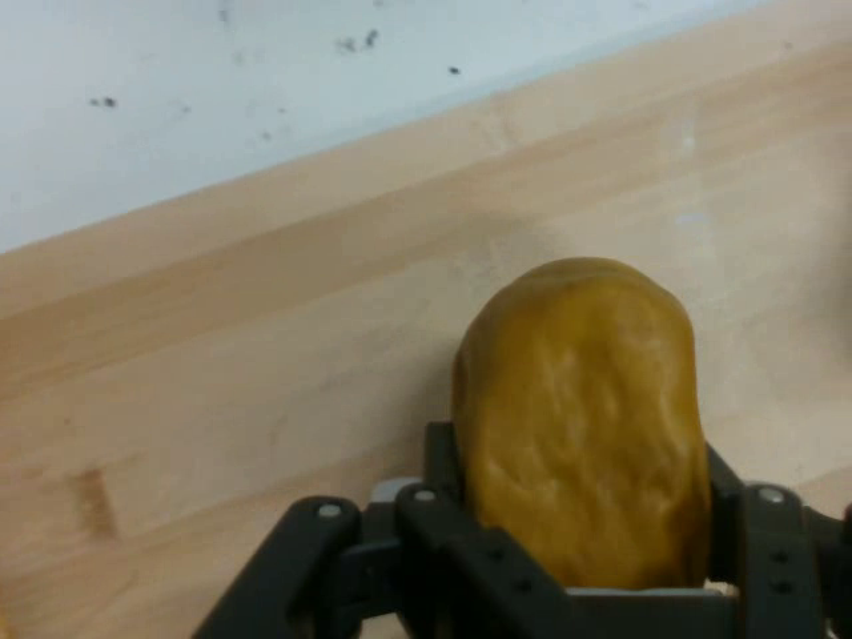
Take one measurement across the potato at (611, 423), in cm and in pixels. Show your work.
Real size ≈ 4.4 cm
Opposite edges: (456, 439), (699, 415)
Size in pixels = √((699 - 456)² + (439 - 415)²) = 244 px
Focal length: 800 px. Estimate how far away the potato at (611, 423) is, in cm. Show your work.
Depth = focal length · real size / size in pixels = 800 · 4.4 / 244 = 14.4 cm
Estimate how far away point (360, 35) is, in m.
0.269
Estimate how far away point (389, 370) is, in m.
0.233
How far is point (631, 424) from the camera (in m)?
0.141
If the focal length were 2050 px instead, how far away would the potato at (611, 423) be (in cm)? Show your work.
Depth = focal length · real size / size in pixels = 2050 · 4.4 / 244 = 37.0 cm
